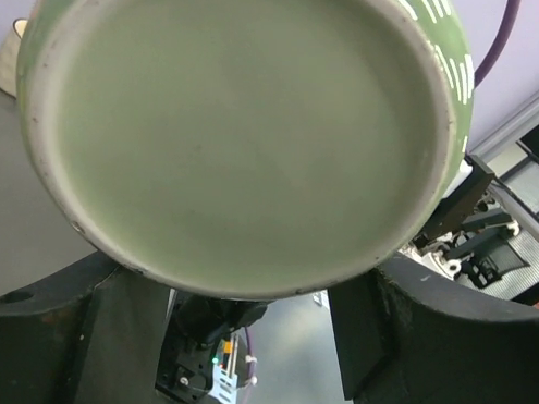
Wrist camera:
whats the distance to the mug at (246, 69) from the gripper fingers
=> 0.085 m.
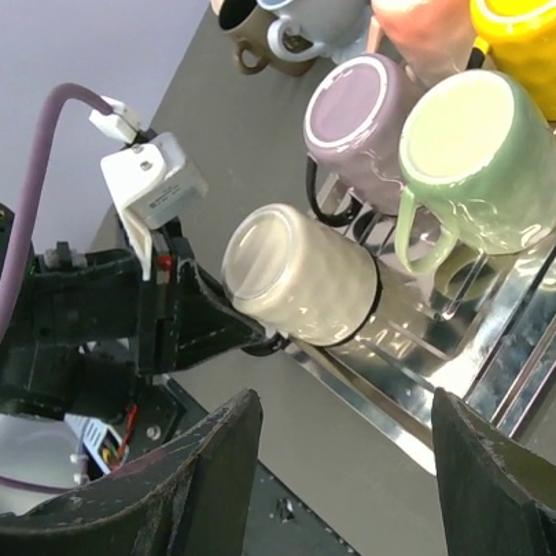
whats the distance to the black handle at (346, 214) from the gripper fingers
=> 0.316 m.
